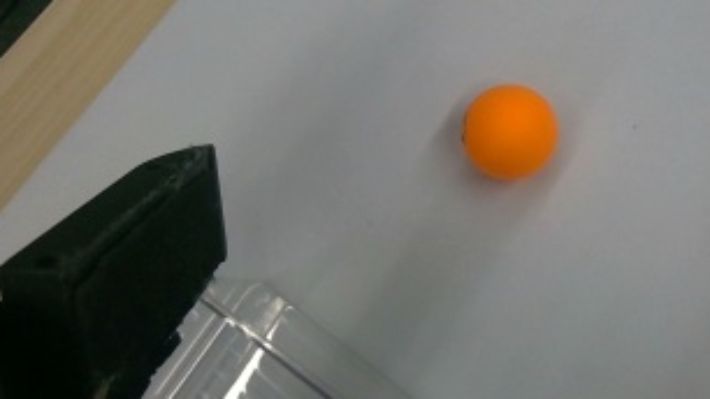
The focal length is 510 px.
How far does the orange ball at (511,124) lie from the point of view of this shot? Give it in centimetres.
Maybe 20.1 cm.

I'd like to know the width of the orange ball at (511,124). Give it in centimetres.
Just about 3.9 cm.

